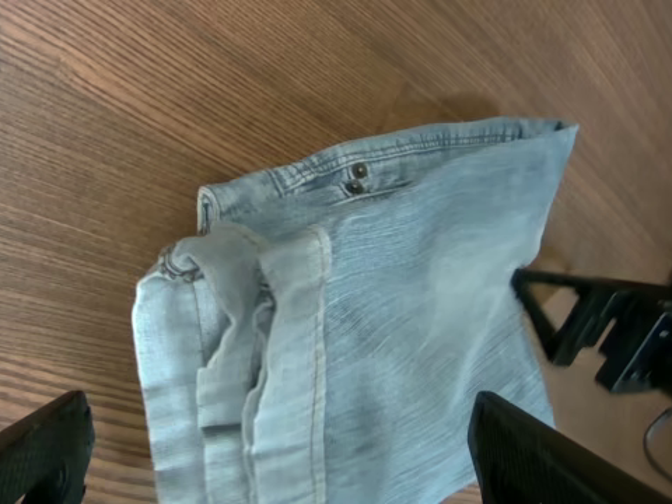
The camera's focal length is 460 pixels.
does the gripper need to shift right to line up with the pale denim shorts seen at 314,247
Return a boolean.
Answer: True
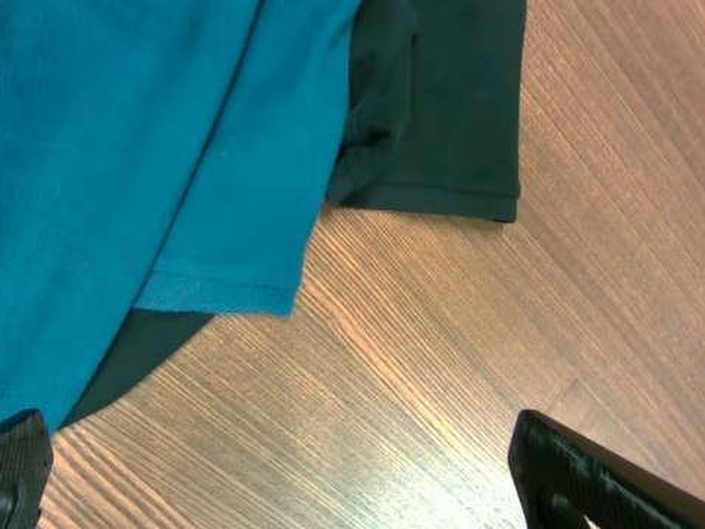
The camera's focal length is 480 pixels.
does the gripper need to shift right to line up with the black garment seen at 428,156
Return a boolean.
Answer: True
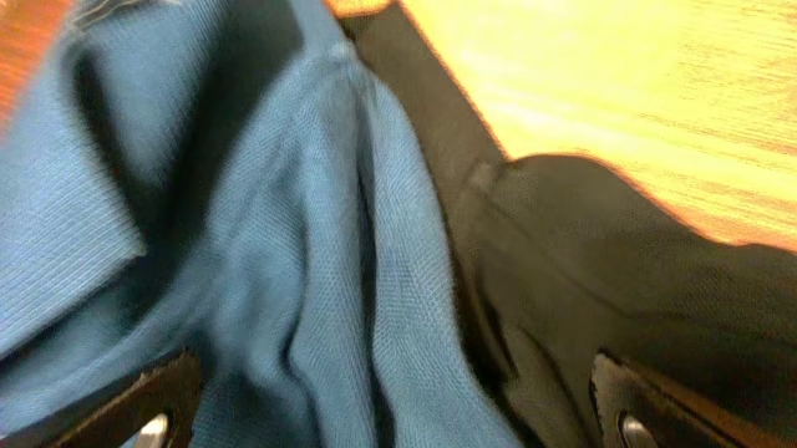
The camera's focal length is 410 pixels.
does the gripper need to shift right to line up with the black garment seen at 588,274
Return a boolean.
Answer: True
